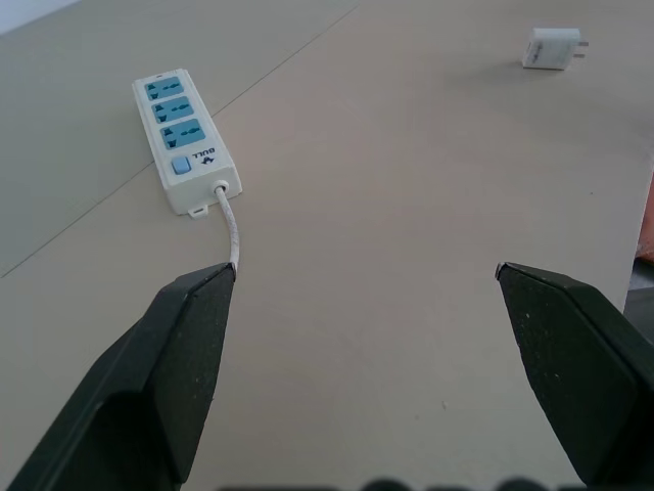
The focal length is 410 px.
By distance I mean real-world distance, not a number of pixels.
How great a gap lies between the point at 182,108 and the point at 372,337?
9.61 inches

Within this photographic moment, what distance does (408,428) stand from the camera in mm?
210

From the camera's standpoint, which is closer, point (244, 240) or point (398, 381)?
point (398, 381)

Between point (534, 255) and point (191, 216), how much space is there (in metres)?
0.253

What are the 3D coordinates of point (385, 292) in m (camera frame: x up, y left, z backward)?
(-0.030, -0.039, -0.267)

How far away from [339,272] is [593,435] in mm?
216

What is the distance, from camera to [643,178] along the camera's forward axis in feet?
1.081

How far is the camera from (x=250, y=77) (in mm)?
435

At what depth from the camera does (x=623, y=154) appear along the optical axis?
34.8 centimetres

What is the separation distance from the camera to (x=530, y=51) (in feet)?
1.391

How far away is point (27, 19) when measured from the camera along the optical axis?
1.826 feet

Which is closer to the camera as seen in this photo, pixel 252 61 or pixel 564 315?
pixel 564 315

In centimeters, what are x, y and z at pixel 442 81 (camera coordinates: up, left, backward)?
(17.5, -12.2, -42.2)

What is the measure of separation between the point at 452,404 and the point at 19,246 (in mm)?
325

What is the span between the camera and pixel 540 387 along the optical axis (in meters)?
0.083

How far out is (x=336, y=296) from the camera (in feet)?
0.875

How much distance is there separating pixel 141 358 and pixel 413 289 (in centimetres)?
22.3

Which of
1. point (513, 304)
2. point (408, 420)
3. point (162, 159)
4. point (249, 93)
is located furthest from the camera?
point (249, 93)

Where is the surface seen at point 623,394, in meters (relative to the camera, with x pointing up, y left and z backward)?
(-0.022, -0.045, -0.060)

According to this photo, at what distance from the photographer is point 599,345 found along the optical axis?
65 mm

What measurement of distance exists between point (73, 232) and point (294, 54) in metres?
0.306

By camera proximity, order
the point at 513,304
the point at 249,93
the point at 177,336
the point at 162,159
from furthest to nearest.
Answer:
1. the point at 249,93
2. the point at 162,159
3. the point at 513,304
4. the point at 177,336

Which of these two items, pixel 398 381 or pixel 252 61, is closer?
pixel 398 381
